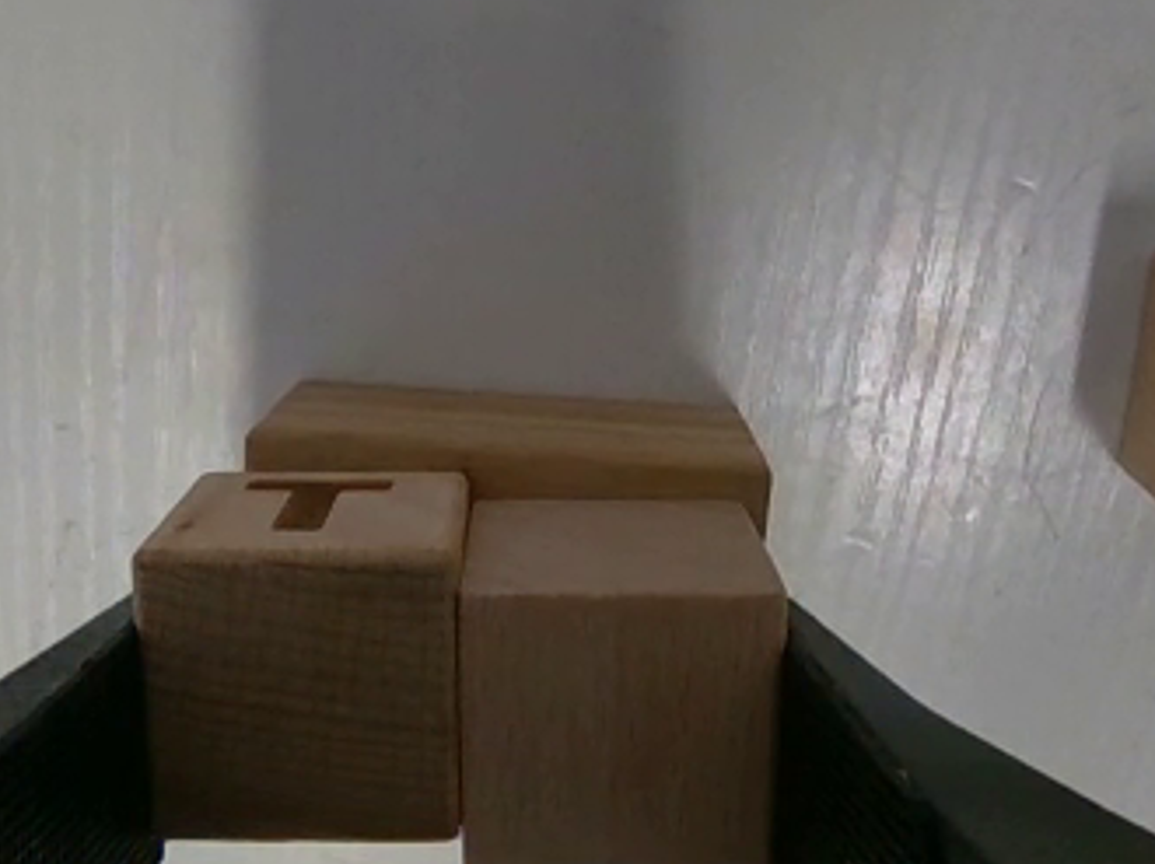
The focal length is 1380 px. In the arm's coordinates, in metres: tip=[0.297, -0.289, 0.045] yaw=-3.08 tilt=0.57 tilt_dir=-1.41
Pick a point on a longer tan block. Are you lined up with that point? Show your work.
Longer tan block: at (516, 445)
Spot straight below the gripper: (469, 619)
Gap right in the image ~ 0.004 m
Gap up in the image ~ 0.015 m
Image right, in the arm's axes = (cos(yaw), sin(yaw)) = (cos(-3.08), sin(-3.08)) = (-0.998, -0.062)
Image up, in the arm's axes = (-sin(yaw), cos(yaw)) = (0.062, -0.998)
Move = gap right * image right + gap up * image up = 0.004 * (-0.998, -0.062) + 0.015 * (0.062, -0.998) = (-0.003, -0.015) m
Target = tip + move = (0.297, -0.289) + (-0.003, -0.015) = (0.294, -0.304) m
Distance to move = sqrt((-0.003)**2 + (-0.015)**2) = 0.015 m
Lined up (within 0.02 m)? 0.015 < 0.02, so yes
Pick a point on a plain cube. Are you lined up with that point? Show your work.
Plain cube: at (617, 620)
Spot straight below the gripper: (469, 619)
Gap right in the image ~ 0.016 m
Gap up in the image ~ 0.010 m
Image right, in the arm's axes = (cos(yaw), sin(yaw)) = (cos(-3.08), sin(-3.08)) = (-0.998, -0.062)
Image up, in the arm's axes = (-sin(yaw), cos(yaw)) = (0.062, -0.998)
Move = gap right * image right + gap up * image up = 0.016 * (-0.998, -0.062) + 0.010 * (0.062, -0.998) = (-0.015, -0.011) m
Target = tip + move = (0.297, -0.289) + (-0.015, -0.011) = (0.282, -0.300) m
Distance to move = sqrt((-0.015)**2 + (-0.011)**2) = 0.019 m
Lined up (within 0.02 m)? 0.019 < 0.02, so yes
